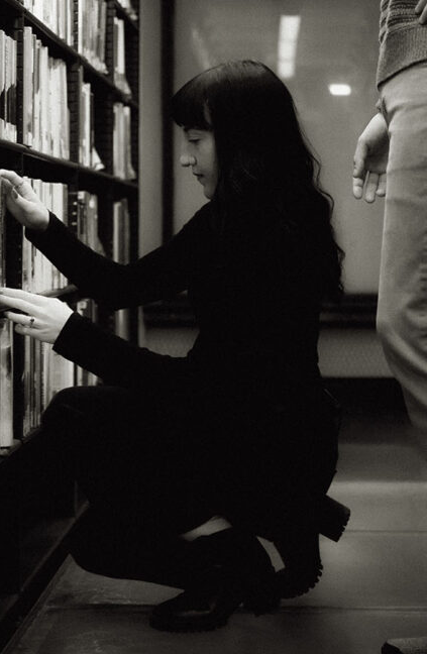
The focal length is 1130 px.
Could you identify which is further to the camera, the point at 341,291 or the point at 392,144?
the point at 341,291

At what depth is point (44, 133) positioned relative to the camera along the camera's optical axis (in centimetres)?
250

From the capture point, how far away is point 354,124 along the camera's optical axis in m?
6.02

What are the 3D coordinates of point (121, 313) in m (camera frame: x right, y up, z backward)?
(-0.33, 0.05, -4.01)

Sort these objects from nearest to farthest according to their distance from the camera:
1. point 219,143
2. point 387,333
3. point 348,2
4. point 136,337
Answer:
point 387,333 → point 219,143 → point 136,337 → point 348,2

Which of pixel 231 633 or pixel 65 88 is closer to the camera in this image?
pixel 231 633

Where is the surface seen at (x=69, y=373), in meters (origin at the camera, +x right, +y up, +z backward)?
(-0.35, -0.12, -2.78)

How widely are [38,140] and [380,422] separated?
2752mm

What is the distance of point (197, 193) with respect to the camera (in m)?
6.08

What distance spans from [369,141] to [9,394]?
32.3 inches

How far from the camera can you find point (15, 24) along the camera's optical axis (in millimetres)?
2219

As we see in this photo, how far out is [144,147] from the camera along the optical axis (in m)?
6.10

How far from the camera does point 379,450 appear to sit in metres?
4.13

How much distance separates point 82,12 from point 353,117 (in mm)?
3238

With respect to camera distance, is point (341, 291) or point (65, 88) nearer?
point (341, 291)

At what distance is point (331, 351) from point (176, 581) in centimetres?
395

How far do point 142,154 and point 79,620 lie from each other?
4.18 meters

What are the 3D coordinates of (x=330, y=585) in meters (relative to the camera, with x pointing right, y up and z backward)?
(0.25, -0.55, -2.42)

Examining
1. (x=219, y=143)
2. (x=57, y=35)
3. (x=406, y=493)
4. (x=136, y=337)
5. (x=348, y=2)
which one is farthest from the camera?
(x=348, y=2)

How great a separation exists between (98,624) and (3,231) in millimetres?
763

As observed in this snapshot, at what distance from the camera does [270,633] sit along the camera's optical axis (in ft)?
6.87

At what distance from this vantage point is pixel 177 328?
19.8 ft

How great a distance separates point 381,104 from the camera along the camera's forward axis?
1.79 meters
